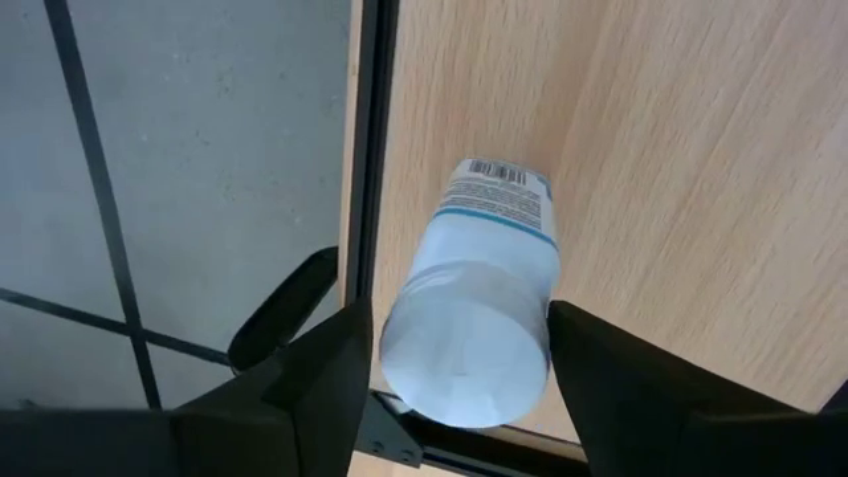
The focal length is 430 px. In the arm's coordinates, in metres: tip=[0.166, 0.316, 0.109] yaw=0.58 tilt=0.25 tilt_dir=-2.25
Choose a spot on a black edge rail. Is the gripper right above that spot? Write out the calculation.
Black edge rail: pixel (371, 146)
Spot straight below the gripper: (467, 317)
Gap right in the picture: about -0.050 m
Gap up in the picture: about 0.027 m
Picture right, in the arm's axes = (cos(yaw), sin(yaw)) = (cos(0.58), sin(0.58)) = (0.836, 0.548)
Picture up, in the arm's axes = (-sin(yaw), cos(yaw)) = (-0.548, 0.836)
Move = gap right * picture right + gap up * picture up = -0.050 * (0.836, 0.548) + 0.027 * (-0.548, 0.836) = (-0.057, -0.005) m
Goal = tip + move = (0.166, 0.316) + (-0.057, -0.005) = (0.109, 0.311) m
Length of the move = sqrt((-0.057)^2 + (-0.005)^2) = 0.057 m
Lined up (within 0.02 m)? 0.057 >= 0.02, so no
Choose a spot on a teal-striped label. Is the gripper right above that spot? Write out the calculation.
Teal-striped label: pixel (496, 200)
Spot straight below the gripper: (467, 317)
Gap right in the picture: about 0.004 m
Gap up in the picture: about 0.024 m
Picture right, in the arm's axes = (cos(yaw), sin(yaw)) = (cos(0.58), sin(0.58)) = (0.836, 0.548)
Picture up, in the arm's axes = (-sin(yaw), cos(yaw)) = (-0.548, 0.836)
Move = gap right * picture right + gap up * picture up = 0.004 * (0.836, 0.548) + 0.024 * (-0.548, 0.836) = (-0.010, 0.022) m
Goal = tip + move = (0.166, 0.316) + (-0.010, 0.022) = (0.156, 0.338) m
Length of the move = sqrt((-0.010)^2 + 0.022^2) = 0.024 m
Lined up (within 0.02 m)? 0.024 >= 0.02, so no
